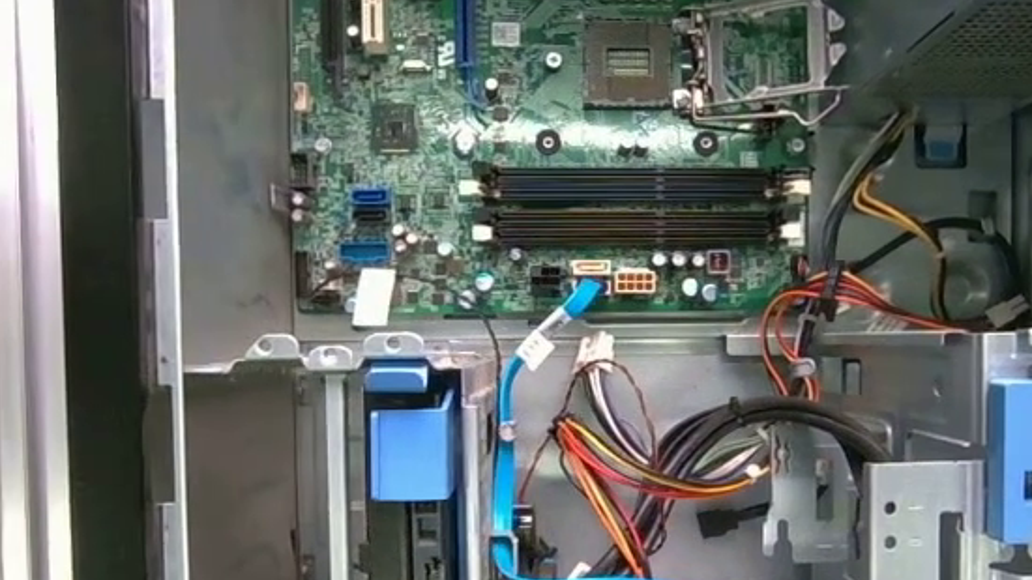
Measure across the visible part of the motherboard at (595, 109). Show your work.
Actual span ≈ 24.3 cm
Endpoints: (293, 109), (821, 109)
Span in the image = 821 - 293 = 528 px
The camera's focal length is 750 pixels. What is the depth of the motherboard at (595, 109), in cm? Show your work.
Distance from the camera = focal length · actual span / span in the image = 750 · 24.3 / 528 = 34.5 cm
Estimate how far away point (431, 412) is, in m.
0.212
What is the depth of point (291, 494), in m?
0.352
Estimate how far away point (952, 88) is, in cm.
31.5
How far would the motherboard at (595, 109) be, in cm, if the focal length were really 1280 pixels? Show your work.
Distance from the camera = focal length · actual span / span in the image = 1280 · 24.3 / 528 = 58.9 cm
